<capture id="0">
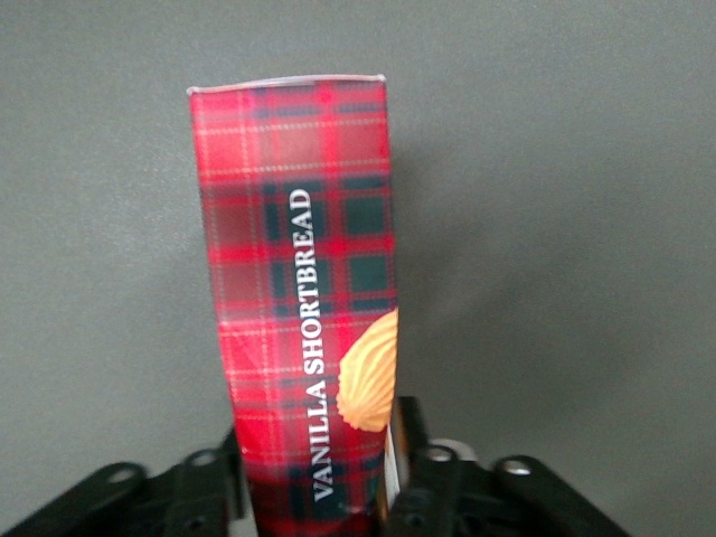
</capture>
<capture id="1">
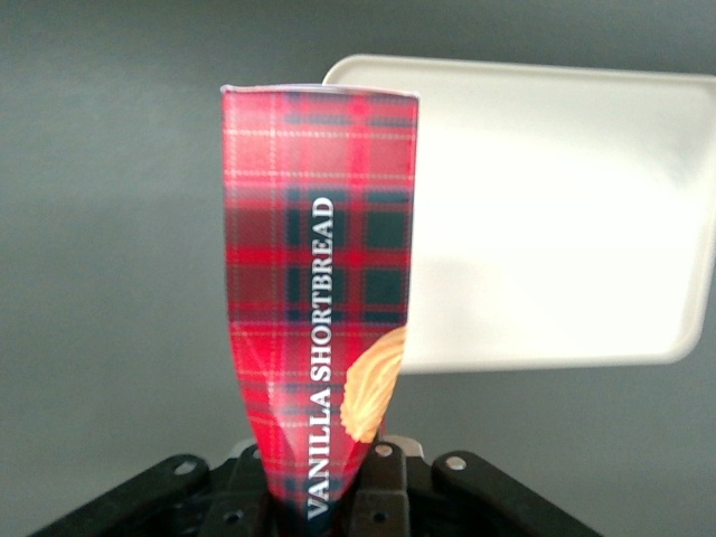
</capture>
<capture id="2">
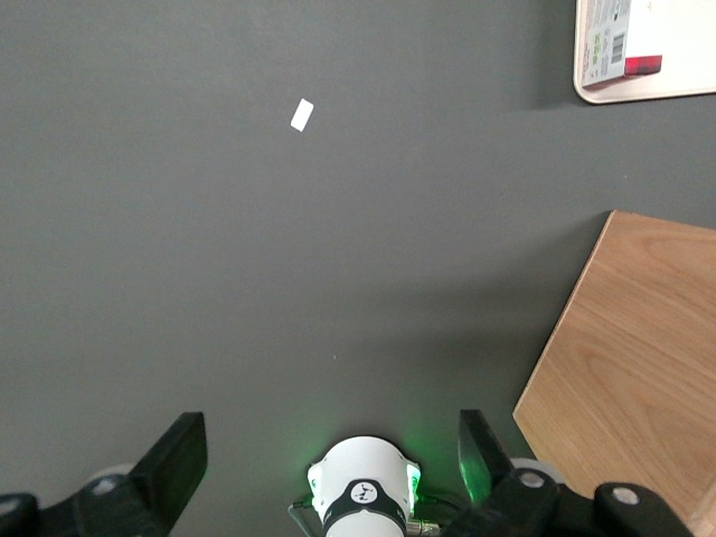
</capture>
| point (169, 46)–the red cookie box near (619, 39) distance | 53.3 centimeters |
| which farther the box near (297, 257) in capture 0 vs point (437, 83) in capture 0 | point (437, 83) in capture 0 |
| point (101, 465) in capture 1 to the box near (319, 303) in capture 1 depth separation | 29.9 centimeters |
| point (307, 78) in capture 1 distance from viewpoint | 34.8 centimeters |
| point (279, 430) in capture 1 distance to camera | 9.7 centimeters |
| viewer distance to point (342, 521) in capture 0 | 10.9 centimeters |
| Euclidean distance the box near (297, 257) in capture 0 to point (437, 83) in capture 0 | 12.8 centimeters |
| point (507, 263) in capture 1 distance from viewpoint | 40.0 centimeters |
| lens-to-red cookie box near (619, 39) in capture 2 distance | 47.1 centimeters |
